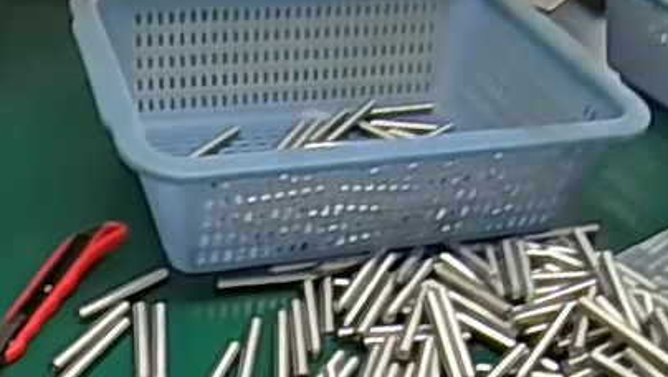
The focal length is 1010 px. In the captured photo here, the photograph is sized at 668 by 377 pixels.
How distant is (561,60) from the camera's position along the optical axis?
0.650 m

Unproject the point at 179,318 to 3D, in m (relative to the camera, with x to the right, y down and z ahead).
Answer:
(-0.081, 0.068, 0.524)

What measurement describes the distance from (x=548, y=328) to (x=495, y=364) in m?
0.038

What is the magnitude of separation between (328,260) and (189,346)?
0.349 ft

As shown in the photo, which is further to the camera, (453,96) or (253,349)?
(453,96)

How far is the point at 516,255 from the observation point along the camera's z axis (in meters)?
0.584

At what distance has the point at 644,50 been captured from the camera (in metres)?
0.803

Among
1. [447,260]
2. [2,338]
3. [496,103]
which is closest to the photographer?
[2,338]

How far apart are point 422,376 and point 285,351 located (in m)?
0.070

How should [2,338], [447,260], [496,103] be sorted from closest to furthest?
[2,338], [447,260], [496,103]

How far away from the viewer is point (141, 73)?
0.681 metres

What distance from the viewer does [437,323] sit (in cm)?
53.4

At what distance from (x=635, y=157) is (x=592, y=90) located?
24.1cm

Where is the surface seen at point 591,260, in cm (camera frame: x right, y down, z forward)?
(14.8, 4.2, 58.9)

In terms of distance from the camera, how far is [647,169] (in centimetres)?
83.4

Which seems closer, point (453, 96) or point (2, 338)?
point (2, 338)

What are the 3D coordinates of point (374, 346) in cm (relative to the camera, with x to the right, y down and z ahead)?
(2.1, 8.1, 51.9)

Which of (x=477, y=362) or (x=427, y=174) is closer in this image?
(x=477, y=362)

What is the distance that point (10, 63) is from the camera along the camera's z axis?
3.237ft

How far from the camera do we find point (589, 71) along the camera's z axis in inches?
24.68

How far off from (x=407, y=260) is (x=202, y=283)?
0.118m

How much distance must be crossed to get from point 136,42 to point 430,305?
278mm

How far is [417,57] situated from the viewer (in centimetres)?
75.7
